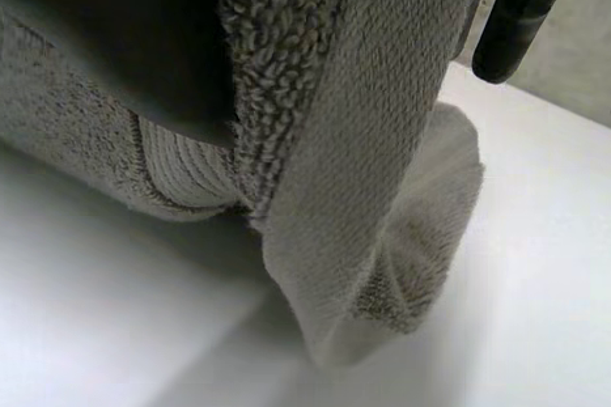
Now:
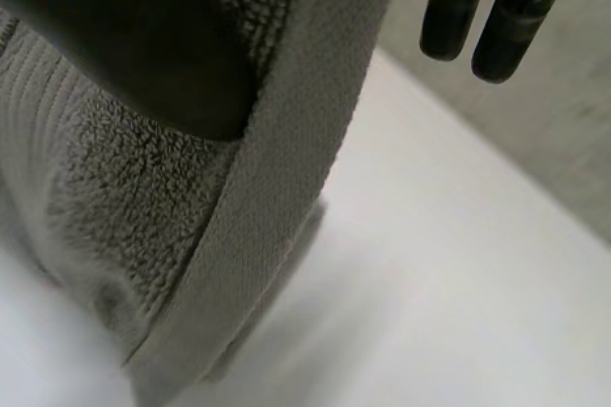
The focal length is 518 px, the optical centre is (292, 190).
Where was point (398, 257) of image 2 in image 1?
[542, 237]
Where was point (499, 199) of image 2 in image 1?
[608, 160]
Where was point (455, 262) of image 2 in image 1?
[604, 230]
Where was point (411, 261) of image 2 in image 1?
[558, 238]
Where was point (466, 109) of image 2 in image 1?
[531, 80]
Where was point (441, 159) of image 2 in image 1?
[530, 131]
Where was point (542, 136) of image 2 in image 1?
out of view
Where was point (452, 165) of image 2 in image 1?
[544, 136]
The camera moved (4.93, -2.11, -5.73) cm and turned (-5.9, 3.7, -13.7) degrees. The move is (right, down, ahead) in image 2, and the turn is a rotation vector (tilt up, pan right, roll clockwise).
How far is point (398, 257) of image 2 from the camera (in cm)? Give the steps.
In image 1: (542, 237)
Lens distortion: small
Without the rotation = (542, 237) rotated by (5.9, -3.7, 13.7) degrees = (489, 235)
Shift in x = 489 - 398 = 91 px
Pixels from centre = 489 - 292 = 197 px
Depth = (focal length · move right - pixels from centre · move ahead) / shift = (518 · 4.93 - 197 · (-5.73)) / 91 = (2553.74 - (-1128.81)) / 91 = 3682.55 / 91 = 40.5 cm
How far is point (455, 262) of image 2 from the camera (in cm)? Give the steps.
In image 1: (604, 230)
Lens distortion: small
Without the rotation = (604, 230) rotated by (5.9, -3.7, 13.7) degrees = (547, 242)
Shift in x = 547 - 455 = 92 px
Pixels from centre = 547 - 292 = 255 px
Depth = (focal length · move right - pixels from centre · move ahead) / shift = (518 · 4.93 - 255 · (-5.73)) / 92 = (2553.74 - (-1461.15)) / 92 = 4014.89 / 92 = 43.6 cm
